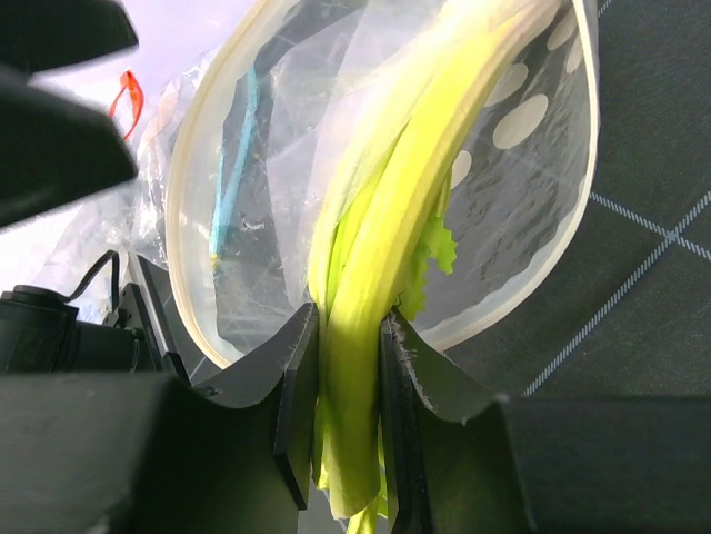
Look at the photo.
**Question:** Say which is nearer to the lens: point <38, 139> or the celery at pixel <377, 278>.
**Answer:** point <38, 139>

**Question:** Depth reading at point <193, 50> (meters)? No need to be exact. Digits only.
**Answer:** 0.57

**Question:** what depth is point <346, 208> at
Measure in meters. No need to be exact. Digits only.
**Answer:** 0.13

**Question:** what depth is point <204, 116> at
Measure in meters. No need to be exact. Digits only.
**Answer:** 0.15

